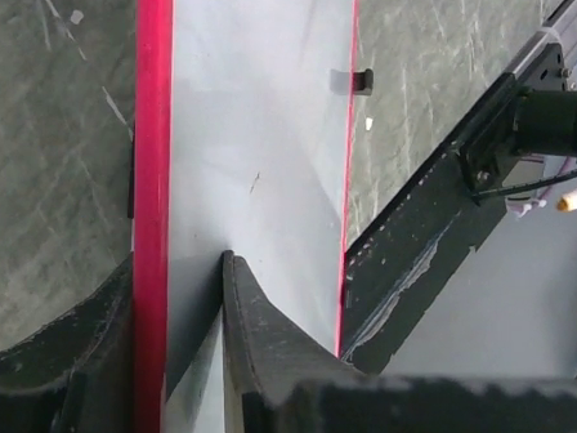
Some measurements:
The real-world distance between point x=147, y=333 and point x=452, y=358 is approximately 21.0 in.
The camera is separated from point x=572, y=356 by 32.8 in.
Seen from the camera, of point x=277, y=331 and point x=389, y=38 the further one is point x=389, y=38.
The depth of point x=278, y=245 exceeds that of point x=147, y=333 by 3.3 in.
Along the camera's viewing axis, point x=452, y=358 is 23.5 in out.
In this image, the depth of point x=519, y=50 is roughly 23.8 in.
